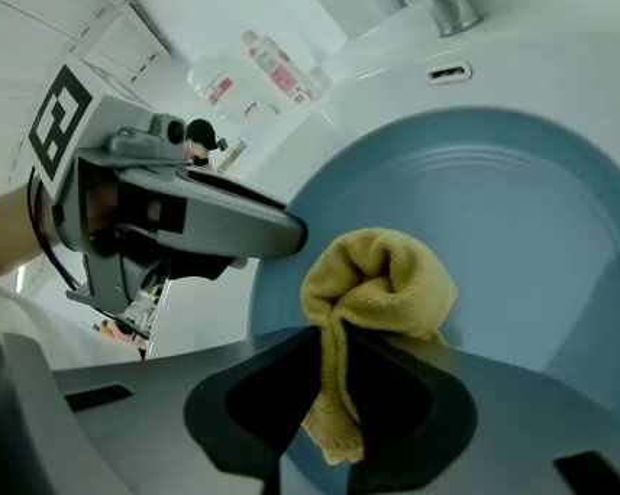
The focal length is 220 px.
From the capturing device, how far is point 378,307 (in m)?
0.092

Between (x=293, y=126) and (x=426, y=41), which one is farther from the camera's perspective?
(x=293, y=126)

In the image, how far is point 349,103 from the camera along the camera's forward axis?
1.003 ft

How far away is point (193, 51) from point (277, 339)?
2.439m

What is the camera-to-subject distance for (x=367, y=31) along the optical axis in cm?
24.9

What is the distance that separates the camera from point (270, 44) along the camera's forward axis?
0.341 m

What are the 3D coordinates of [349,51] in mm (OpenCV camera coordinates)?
(65, -357, 307)

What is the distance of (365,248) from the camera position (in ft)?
0.327

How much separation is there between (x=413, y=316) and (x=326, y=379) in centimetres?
5.4

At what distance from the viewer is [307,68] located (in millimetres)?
495

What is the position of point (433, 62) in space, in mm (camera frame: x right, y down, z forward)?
(112, -171, 143)

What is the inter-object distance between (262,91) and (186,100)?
3296 millimetres

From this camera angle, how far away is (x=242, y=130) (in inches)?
51.13

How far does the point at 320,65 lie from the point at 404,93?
0.334 m

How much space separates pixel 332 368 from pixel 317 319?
2.6 centimetres

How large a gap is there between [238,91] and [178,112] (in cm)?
324.7

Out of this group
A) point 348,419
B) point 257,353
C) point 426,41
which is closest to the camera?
point 257,353

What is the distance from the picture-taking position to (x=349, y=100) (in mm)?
300

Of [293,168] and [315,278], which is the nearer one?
[315,278]

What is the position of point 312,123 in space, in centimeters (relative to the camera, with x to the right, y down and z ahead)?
(0.0, -24.0, 38.9)

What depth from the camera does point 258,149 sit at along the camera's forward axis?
1.609ft

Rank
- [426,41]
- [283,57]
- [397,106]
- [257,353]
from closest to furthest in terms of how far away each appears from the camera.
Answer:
[257,353] → [426,41] → [397,106] → [283,57]

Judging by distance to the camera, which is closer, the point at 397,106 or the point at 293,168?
the point at 397,106
